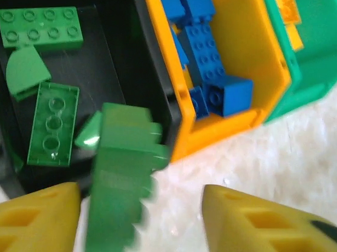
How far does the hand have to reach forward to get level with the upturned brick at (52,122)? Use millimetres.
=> 95 mm or so.
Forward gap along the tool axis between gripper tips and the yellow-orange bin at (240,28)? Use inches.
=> About 7.1 in.
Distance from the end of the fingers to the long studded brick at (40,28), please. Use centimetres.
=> Around 16.6 cm to the long studded brick at (40,28).
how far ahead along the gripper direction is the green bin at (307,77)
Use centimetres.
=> The green bin at (307,77) is 22.9 cm ahead.
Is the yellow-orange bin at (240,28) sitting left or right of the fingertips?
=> Right for the yellow-orange bin at (240,28).
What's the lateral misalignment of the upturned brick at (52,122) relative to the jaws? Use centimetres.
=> Looks like 7.0 cm to the left.
